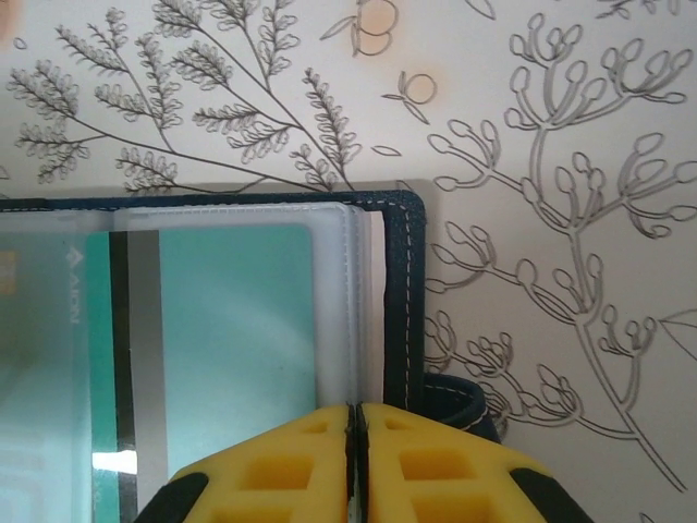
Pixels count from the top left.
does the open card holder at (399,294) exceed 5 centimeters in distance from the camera Yes.
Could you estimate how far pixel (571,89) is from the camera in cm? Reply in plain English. The camera is 9.0 centimeters from pixel (571,89).
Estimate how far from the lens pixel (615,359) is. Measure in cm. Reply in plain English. Pixel (615,359) sits about 8.8 centimeters away.
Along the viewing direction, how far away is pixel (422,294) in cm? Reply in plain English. I'd estimate 9.4 centimeters.
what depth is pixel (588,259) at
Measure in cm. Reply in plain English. About 8.9 centimeters from the camera.
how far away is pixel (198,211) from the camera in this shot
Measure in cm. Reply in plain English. About 9.9 centimeters from the camera.
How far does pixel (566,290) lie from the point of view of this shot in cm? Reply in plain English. Approximately 9.0 centimeters.
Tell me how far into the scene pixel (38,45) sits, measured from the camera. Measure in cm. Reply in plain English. 11.9 centimeters.
